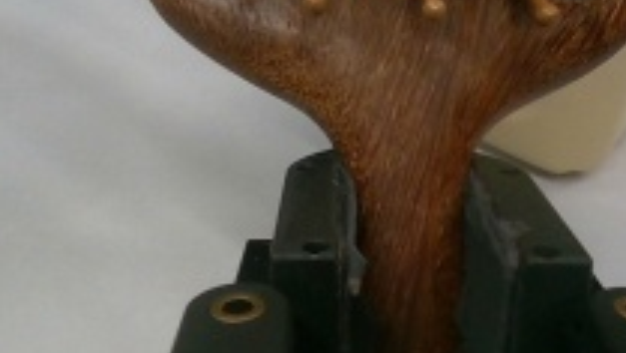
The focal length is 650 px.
From where this photo was taken, how far away is the point at (x=453, y=103)?

~82 millimeters

Which is the more distant of the point at (x=112, y=16) and the point at (x=277, y=177)?

The point at (x=112, y=16)

How far is the point at (x=393, y=49) from me, looking through this camera?

~81 millimeters

Checking: how far is the point at (x=564, y=52) from my camera right now?

~83 millimeters

Give the depth of the point at (x=22, y=79) relative to the camera.

~321 millimeters

Depth estimate for the point at (x=423, y=172), please.

~84 millimeters

How far apart, point to point, are the point at (x=423, y=172) and the point at (x=393, y=49)?

~16 millimeters

Next, the distance between the point at (x=564, y=52) and the point at (x=453, y=103).

~16 millimeters

